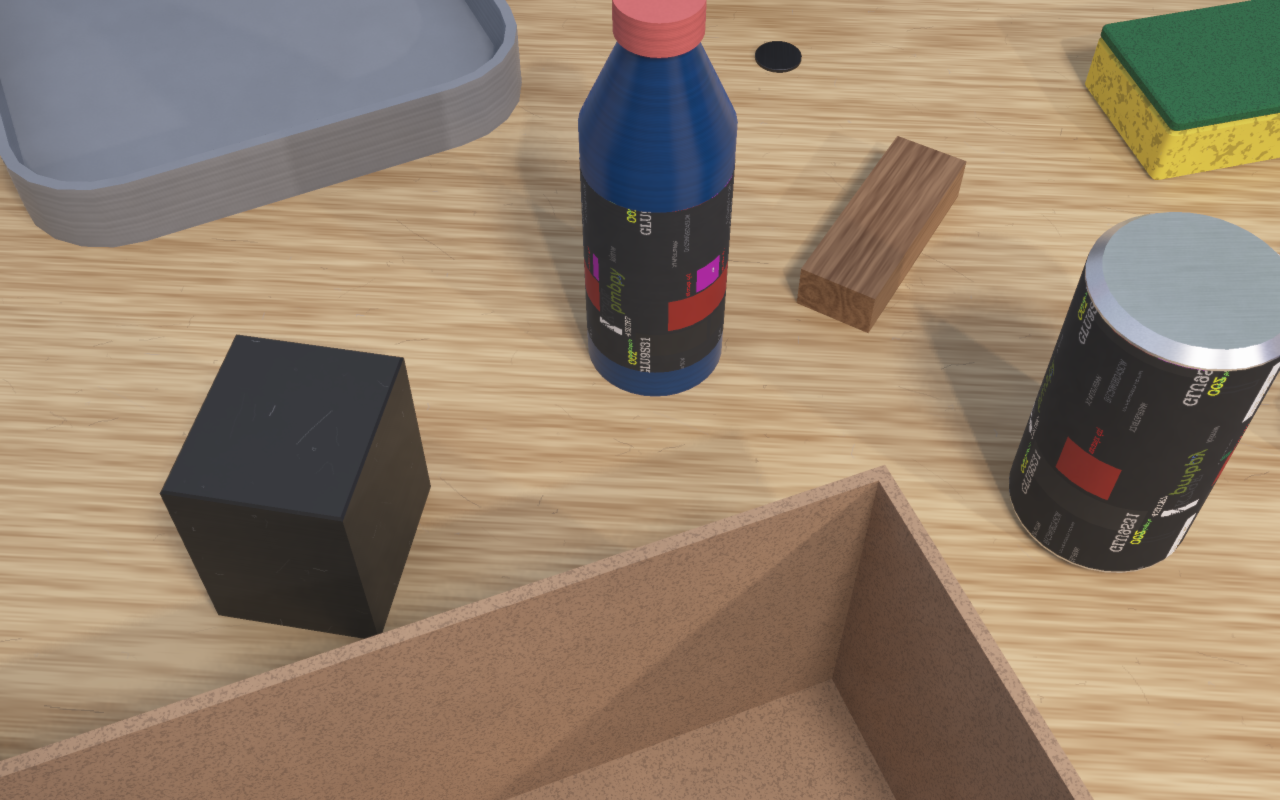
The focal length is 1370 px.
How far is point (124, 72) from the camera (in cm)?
66.8
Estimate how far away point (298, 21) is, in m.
0.69
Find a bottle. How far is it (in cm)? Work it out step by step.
Position in the image: (656, 201)
Edges: (581, 198), (732, 198)
Size in the image = 732 - 581 = 151 px
Real size ≈ 5.3 cm
Distance = focal length · real size / size in the image = 1370 · 5.3 / 151 = 48.1 cm
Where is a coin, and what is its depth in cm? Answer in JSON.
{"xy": [778, 56], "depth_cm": 67.7}
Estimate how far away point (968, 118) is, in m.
0.65
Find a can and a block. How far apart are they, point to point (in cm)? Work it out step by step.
Can: at (1148, 389), depth ≈ 41.5 cm
Block: at (302, 486), depth ≈ 42.5 cm
Gap across the image ≈ 26.1 cm
Depth gap = 42.5 - 41.5 = 1.0 cm
Straight-line distance = √(gap across the image² + depth gap²) = √(26.1² + 1.0²) = 26.1 cm
